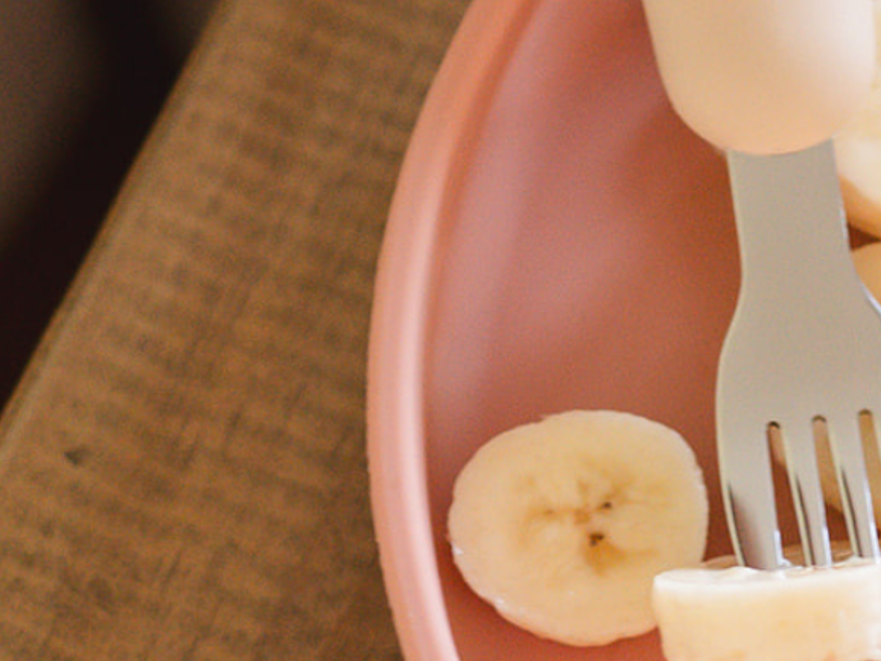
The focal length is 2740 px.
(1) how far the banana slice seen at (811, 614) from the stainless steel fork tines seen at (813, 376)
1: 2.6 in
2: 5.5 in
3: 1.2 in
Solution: 3
